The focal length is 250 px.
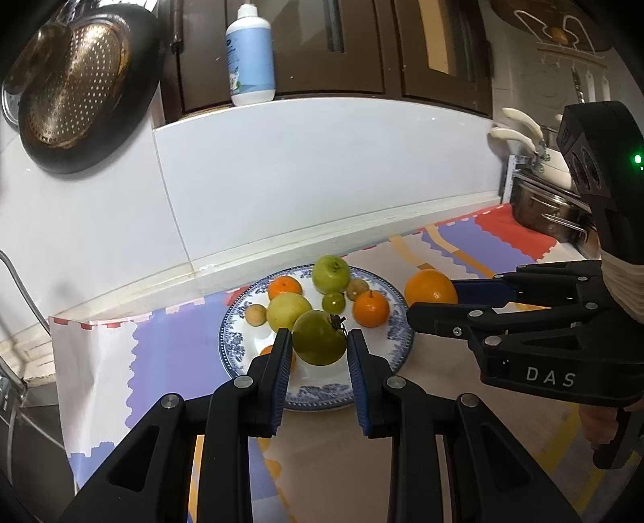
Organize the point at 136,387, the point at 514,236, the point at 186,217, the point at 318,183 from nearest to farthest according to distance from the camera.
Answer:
the point at 136,387 → the point at 186,217 → the point at 318,183 → the point at 514,236

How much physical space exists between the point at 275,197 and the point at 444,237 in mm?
313

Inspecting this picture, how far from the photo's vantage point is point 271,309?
24.9 centimetres

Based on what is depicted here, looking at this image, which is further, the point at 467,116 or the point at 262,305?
the point at 467,116

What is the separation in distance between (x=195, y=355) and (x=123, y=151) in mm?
261

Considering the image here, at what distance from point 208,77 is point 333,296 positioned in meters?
0.350

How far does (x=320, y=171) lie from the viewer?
1.050 ft

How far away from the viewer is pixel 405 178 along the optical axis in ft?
1.251

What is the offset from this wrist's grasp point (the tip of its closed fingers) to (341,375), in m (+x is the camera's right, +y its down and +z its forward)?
(0.021, 0.061, 0.089)

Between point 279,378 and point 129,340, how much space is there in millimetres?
315

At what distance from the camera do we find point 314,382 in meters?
0.214

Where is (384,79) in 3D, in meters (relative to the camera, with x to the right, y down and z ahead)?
(0.117, -0.348, 0.332)

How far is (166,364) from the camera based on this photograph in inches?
9.37

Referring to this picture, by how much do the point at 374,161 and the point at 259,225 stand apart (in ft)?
0.645

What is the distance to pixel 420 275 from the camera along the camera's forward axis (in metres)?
0.146

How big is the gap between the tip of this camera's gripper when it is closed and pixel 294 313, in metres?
0.119

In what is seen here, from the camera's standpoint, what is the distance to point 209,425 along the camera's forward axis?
56mm

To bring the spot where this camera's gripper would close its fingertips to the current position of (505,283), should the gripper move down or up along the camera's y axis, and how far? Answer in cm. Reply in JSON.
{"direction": "up", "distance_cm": 2.9}

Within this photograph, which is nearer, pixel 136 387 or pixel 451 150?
pixel 136 387

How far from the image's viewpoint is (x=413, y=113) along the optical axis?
31.8 centimetres

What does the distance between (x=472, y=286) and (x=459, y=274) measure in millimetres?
229

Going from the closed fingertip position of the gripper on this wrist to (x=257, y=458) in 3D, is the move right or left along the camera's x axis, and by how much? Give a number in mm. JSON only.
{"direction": "left", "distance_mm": 50}

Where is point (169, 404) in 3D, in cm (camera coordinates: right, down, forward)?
(-5.0, 4.3, 6.3)

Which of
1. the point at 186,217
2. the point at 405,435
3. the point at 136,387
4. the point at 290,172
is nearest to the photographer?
the point at 405,435

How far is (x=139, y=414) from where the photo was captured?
0.590ft

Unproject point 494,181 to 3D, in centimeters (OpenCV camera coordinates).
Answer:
(44.7, -23.6, 48.5)

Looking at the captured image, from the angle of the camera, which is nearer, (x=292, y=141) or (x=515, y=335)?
(x=515, y=335)
